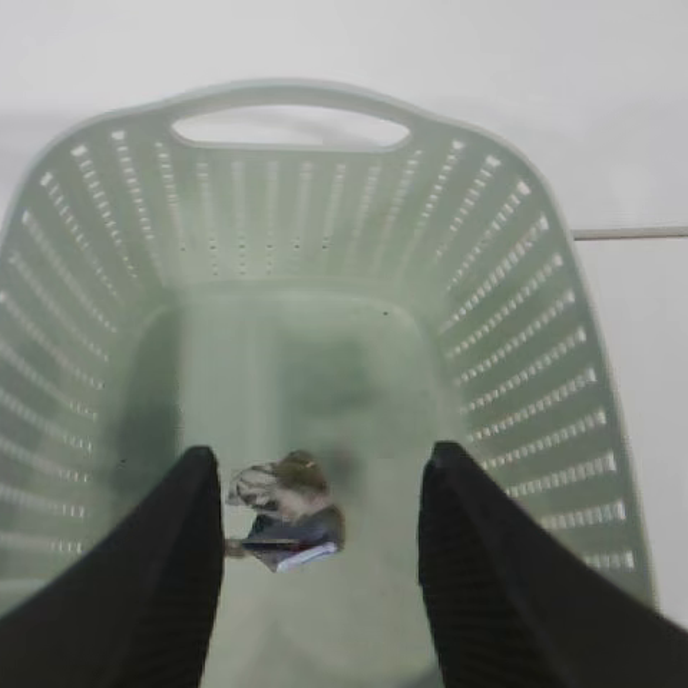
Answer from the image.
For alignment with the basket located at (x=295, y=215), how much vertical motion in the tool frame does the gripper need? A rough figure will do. Up: 6 millimetres.
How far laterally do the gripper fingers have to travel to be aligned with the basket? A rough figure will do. Left: 5 millimetres.
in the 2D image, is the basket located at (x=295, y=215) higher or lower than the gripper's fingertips Higher.
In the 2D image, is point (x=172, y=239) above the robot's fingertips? Yes.
